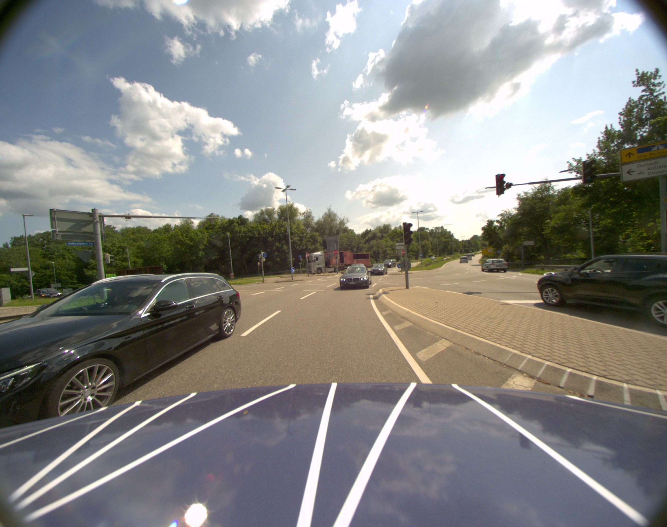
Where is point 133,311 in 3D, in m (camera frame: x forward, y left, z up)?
(4.26, 3.66, -0.83)

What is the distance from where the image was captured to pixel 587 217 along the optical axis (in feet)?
71.4

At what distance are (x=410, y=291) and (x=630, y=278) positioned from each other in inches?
289

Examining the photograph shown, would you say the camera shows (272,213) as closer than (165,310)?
No

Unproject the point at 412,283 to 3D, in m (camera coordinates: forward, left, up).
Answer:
(18.03, -6.00, -1.31)

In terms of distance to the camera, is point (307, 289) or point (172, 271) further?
point (172, 271)

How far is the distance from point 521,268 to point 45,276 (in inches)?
4778

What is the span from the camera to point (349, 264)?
47637 mm

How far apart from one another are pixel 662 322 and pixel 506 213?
34.7 m

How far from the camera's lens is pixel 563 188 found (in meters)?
30.3

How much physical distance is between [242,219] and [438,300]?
157 ft

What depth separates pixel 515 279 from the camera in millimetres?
17443

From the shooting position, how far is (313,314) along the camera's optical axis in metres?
8.14

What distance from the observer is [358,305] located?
9.72 meters

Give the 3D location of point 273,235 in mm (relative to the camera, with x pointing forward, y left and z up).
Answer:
(49230, 12788, 6502)

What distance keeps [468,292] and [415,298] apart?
3885 mm

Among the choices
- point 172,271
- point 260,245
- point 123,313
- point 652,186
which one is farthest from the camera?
point 172,271

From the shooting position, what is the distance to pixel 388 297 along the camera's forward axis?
1032 cm

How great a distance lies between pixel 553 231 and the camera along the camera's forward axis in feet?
78.0

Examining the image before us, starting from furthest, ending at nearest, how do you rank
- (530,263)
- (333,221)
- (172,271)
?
1. (333,221)
2. (172,271)
3. (530,263)

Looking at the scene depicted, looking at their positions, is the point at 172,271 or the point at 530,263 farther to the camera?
the point at 172,271

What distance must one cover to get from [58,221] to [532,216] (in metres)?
43.5

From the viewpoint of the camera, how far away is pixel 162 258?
160 feet
